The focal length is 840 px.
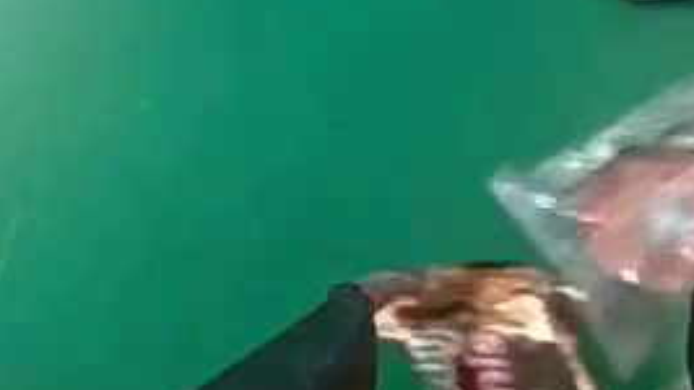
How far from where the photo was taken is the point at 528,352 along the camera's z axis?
0.385 ft

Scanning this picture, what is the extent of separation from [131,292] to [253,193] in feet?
0.088

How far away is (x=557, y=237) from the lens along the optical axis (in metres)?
0.137

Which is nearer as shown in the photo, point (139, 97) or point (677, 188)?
point (677, 188)

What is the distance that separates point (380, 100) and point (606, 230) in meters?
0.046

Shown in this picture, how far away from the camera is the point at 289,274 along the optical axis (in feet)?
0.481

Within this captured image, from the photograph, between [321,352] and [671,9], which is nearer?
[321,352]

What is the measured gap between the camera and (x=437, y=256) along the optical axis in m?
0.142

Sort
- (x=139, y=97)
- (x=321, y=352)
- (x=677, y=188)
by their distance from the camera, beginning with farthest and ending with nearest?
(x=139, y=97) → (x=677, y=188) → (x=321, y=352)

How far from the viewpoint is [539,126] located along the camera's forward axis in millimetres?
143

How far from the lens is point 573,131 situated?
14.2 centimetres

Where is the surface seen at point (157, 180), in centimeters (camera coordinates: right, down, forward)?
(-3.3, -0.3, 15.6)

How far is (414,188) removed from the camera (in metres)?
0.145

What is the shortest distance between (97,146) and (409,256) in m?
0.061

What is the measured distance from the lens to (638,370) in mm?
130

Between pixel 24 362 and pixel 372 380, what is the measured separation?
78 millimetres

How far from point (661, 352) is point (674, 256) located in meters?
0.016

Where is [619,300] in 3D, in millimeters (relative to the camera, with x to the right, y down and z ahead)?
(44, 17, 133)

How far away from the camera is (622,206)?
136 millimetres

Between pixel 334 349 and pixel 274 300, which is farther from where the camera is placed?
pixel 274 300

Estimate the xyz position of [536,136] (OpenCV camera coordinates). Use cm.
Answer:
(3.3, -1.0, 14.3)

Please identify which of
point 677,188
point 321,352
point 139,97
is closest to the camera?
point 321,352

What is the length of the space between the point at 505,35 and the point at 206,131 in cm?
5.6
